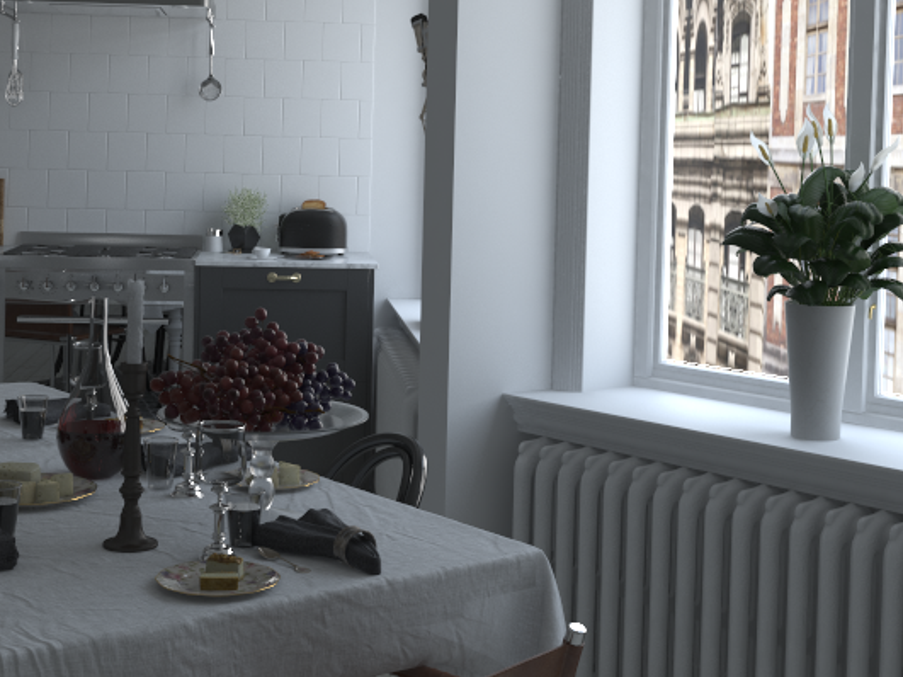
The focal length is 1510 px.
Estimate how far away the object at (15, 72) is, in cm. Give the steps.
Endpoints: (15, 15), (14, 105)
Real size ≈ 38.3 cm
Size in the image = √((15 - 14)² + (105 - 15)²) = 90 px
Depth = focal length × real size / size in the image = 1510 × 38.3 / 90 = 642.6 cm
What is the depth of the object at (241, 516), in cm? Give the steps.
Endpoints: (243, 483), (245, 548)
Real size ≈ 10.4 cm
Size in the image = √((245 - 243)² + (548 - 483)²) = 65 px
Depth = focal length × real size / size in the image = 1510 × 10.4 / 65 = 241.6 cm
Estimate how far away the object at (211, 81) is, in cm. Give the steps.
Endpoints: (211, 26), (211, 101)
Real size ≈ 32.3 cm
Size in the image = 101 - 26 = 75 px
Depth = focal length × real size / size in the image = 1510 × 32.3 / 75 = 650.3 cm
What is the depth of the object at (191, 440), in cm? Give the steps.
Endpoints: (185, 414), (187, 498)
Real size ≈ 15.5 cm
Size in the image = √((187 - 185)² + (498 - 414)²) = 84 px
Depth = focal length × real size / size in the image = 1510 × 15.5 / 84 = 278.6 cm
